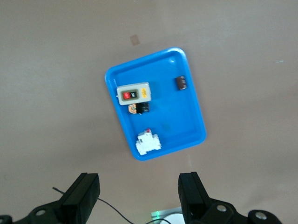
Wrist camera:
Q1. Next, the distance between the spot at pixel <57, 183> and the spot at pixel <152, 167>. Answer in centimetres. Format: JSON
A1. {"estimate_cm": 36.7}

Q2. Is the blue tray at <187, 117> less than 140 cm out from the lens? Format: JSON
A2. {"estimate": true}

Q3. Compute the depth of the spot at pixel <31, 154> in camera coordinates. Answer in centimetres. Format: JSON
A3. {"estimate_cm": 65.7}

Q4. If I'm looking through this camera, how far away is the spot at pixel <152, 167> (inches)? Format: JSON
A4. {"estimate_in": 26.5}

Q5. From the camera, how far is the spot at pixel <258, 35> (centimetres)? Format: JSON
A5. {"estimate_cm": 57.3}

